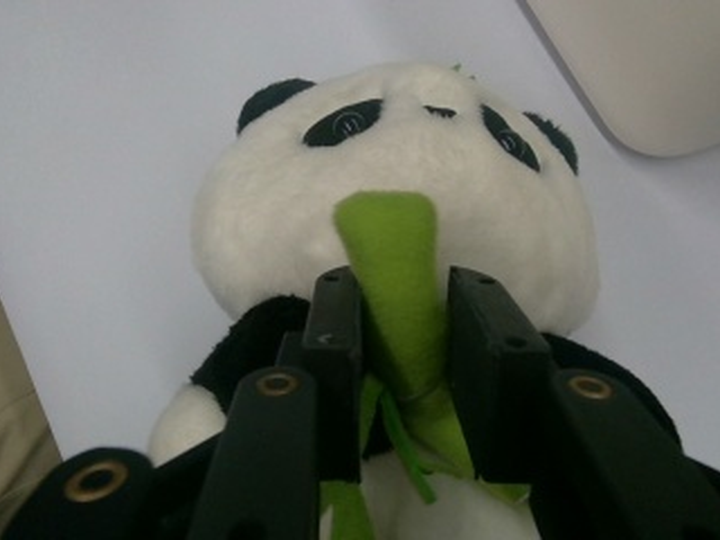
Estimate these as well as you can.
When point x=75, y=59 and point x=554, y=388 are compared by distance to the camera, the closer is point x=554, y=388.
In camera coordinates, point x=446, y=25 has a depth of 0.284m.
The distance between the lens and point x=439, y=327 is 0.104m.
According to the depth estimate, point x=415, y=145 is 0.123m from the camera.
